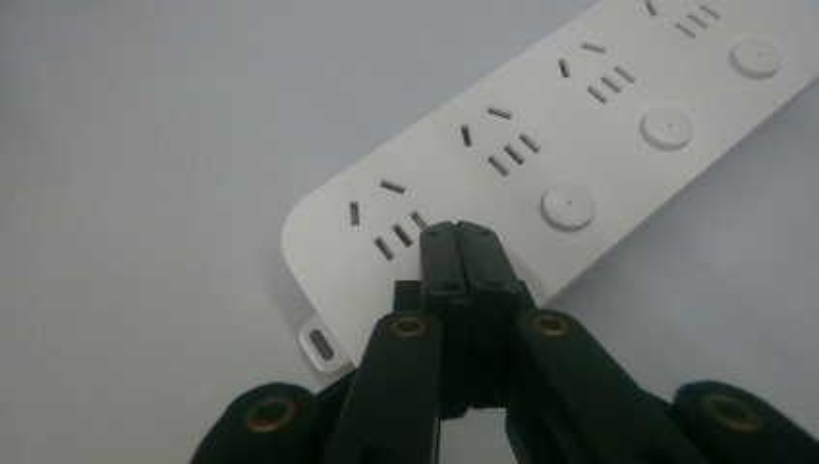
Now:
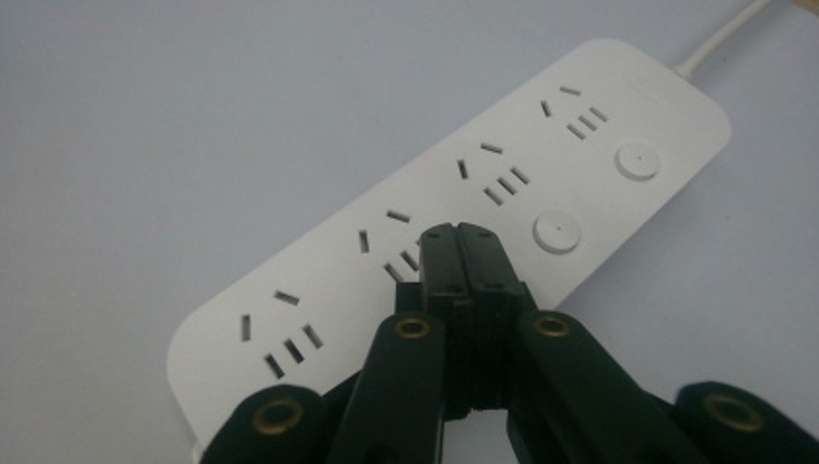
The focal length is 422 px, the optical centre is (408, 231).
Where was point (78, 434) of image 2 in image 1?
[190, 319]
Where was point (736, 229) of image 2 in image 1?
out of view
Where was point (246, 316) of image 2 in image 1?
[353, 203]
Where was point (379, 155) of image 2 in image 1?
[463, 70]
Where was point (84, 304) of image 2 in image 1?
[185, 206]
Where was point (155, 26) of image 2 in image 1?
out of view
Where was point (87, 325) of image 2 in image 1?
[190, 225]
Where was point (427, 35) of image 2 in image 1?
out of view
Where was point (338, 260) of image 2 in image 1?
[441, 153]
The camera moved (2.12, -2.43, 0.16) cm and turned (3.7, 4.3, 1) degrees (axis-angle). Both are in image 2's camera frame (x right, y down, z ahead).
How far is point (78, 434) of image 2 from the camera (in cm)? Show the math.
In image 1: (190, 319)
Lens distortion: small
Without the rotation = (190, 319) rotated by (-3.7, -4.3, -1) degrees = (146, 357)
Disparity in y = 357 - 434 = -77 px
Pixels from centre = 357 - 231 = 126 px
Depth = (focal length · move down - pixels from centre · move ahead) / disparity = (422 · (-2.43) - 126 · 0.16) / (-77) = (-1025.46 - 20.16) / (-77) = -1045.62 / (-77) = 13.6 cm
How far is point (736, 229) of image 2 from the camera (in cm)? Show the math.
In image 1: out of view, so can't triangulate
Depth by eye ≈ 16.9 cm
